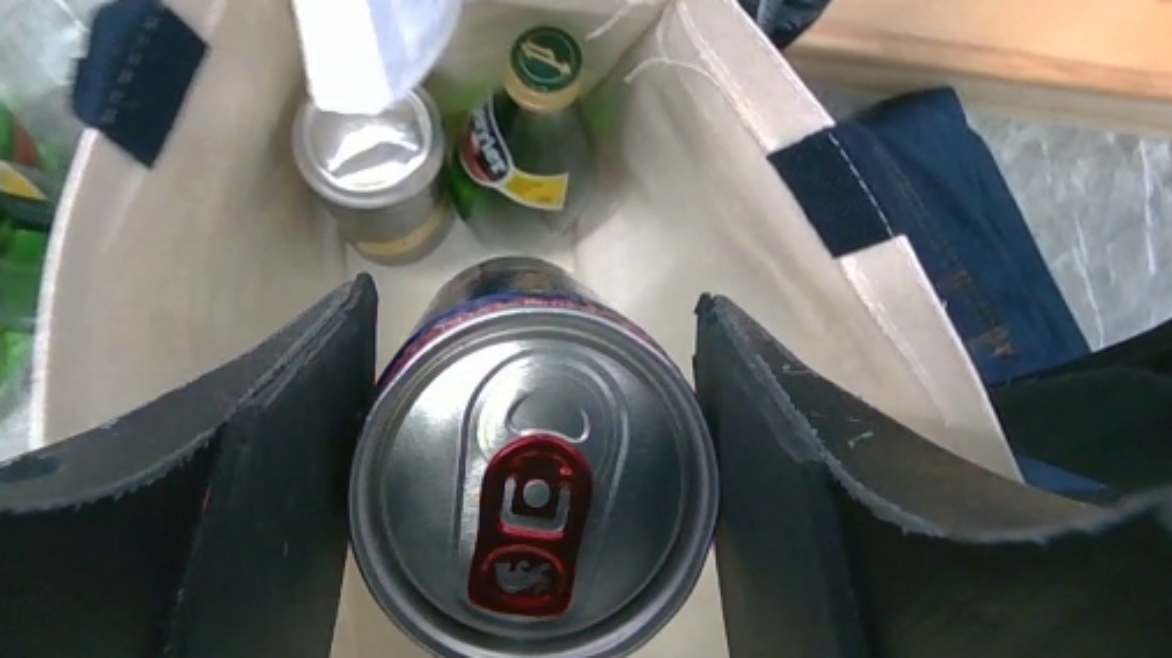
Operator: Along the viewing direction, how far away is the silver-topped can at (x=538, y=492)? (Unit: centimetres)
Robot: I'd estimate 12.1 centimetres.
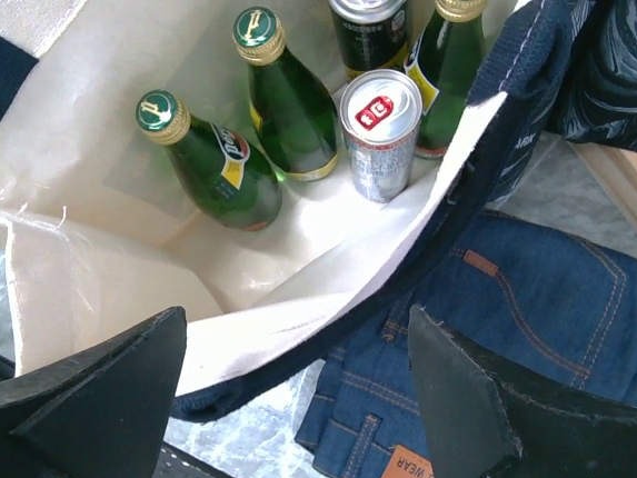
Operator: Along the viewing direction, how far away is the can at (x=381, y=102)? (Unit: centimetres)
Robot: I'd estimate 27.7 centimetres.
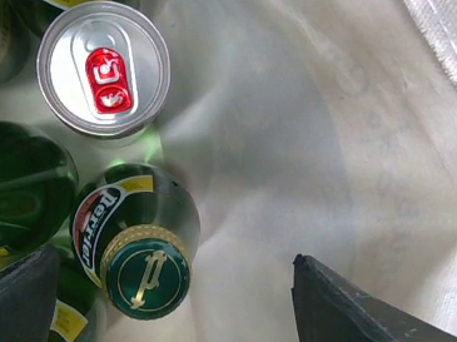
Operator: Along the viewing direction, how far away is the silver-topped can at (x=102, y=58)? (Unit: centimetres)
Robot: I'd estimate 18.8 centimetres.
